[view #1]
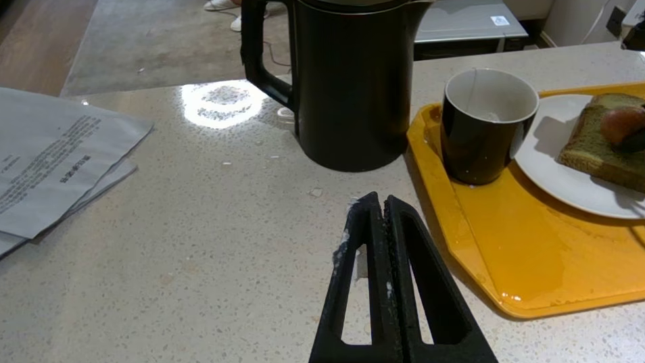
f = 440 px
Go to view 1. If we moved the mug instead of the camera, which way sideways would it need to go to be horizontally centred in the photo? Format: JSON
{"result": "left"}
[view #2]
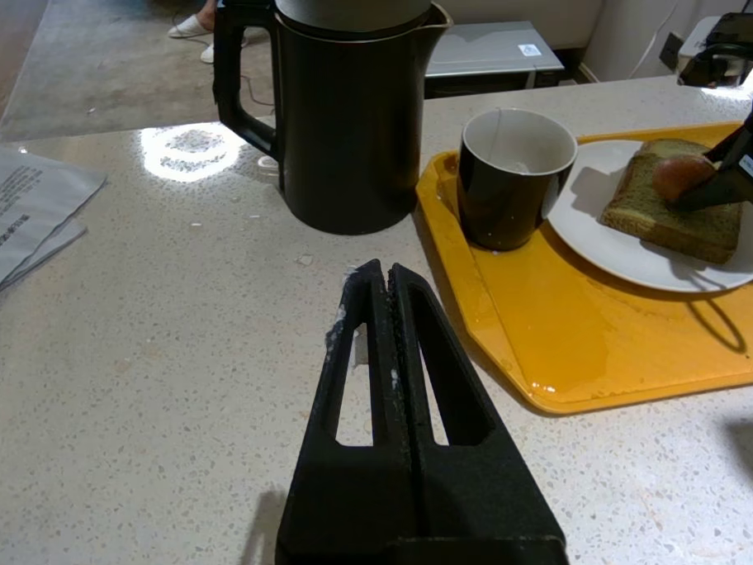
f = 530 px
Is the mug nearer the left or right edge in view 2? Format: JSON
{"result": "right"}
